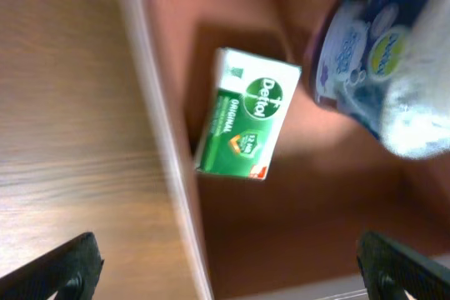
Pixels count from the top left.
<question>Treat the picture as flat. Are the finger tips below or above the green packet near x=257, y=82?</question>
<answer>below</answer>
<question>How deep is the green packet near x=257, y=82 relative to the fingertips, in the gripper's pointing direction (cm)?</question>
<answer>10.5cm</answer>
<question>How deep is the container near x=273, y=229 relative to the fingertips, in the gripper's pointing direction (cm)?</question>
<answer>11.4cm</answer>
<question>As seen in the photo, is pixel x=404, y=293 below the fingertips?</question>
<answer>yes</answer>
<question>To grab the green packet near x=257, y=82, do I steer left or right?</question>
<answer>right</answer>
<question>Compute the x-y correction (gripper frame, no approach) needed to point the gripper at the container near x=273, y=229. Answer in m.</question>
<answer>0.036m right and 0.096m down</answer>
